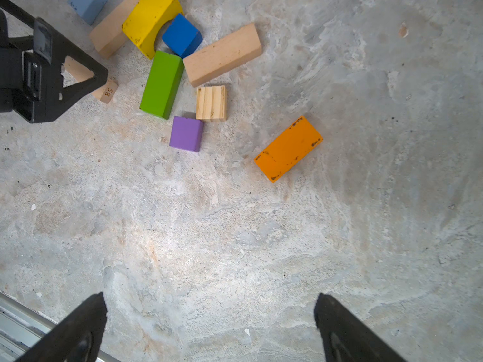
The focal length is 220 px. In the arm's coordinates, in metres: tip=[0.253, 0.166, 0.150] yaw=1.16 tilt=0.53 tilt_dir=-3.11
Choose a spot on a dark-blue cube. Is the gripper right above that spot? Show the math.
Dark-blue cube: pixel (182, 37)
Going straight down, the gripper lands at: (238, 236)
Error right in the picture ≈ -0.054 m
Error up in the picture ≈ 0.191 m
Picture right, in the arm's axes = (cos(yaw), sin(yaw)) = (cos(1.16), sin(1.16)) = (0.399, 0.917)
Picture up, in the arm's axes = (-sin(yaw), cos(yaw)) = (-0.917, 0.399)
Move = error right × picture right + error up × picture up = -0.054 × (0.399, 0.917) + 0.191 × (-0.917, 0.399) = (-0.197, 0.027) m
Goal = tip + move = (0.253, 0.166) + (-0.197, 0.027) = (0.056, 0.193) m
Distance to move = √((-0.197)² + 0.027²) = 0.199 m
Lined up (within 0.02 m)? 0.199 ≥ 0.02, so no
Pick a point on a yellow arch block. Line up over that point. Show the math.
Yellow arch block: pixel (159, 8)
Going straight down, the gripper lands at: (238, 236)
Error right in the picture ≈ -0.073 m
Error up in the picture ≈ 0.212 m
Picture right, in the arm's axes = (cos(yaw), sin(yaw)) = (cos(1.16), sin(1.16)) = (0.399, 0.917)
Picture up, in the arm's axes = (-sin(yaw), cos(yaw)) = (-0.917, 0.399)
Move = error right × picture right + error up × picture up = -0.073 × (0.399, 0.917) + 0.212 × (-0.917, 0.399) = (-0.224, 0.018) m
Goal = tip + move = (0.253, 0.166) + (-0.224, 0.018) = (0.029, 0.184) m
Distance to move = √((-0.224)² + 0.018²) = 0.225 m
Lined up to begin with (within 0.02 m)? 0.225 ≥ 0.02, so no
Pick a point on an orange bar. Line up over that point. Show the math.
Orange bar: pixel (296, 142)
Going straight down, the gripper lands at: (238, 236)
Error right in the picture ≈ 0.055 m
Error up in the picture ≈ 0.087 m
Picture right, in the arm's axes = (cos(yaw), sin(yaw)) = (cos(1.16), sin(1.16)) = (0.399, 0.917)
Picture up, in the arm's axes = (-sin(yaw), cos(yaw)) = (-0.917, 0.399)
Move = error right × picture right + error up × picture up = 0.055 × (0.399, 0.917) + 0.087 × (-0.917, 0.399) = (-0.058, 0.085) m
Goal = tip + move = (0.253, 0.166) + (-0.058, 0.085) = (0.195, 0.251) m
Distance to move = √((-0.058)² + 0.085²) = 0.103 m
Lined up to begin with (within 0.02 m)? 0.103 ≥ 0.02, so no
